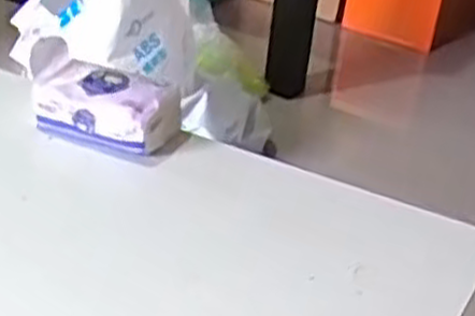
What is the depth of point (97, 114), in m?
0.693
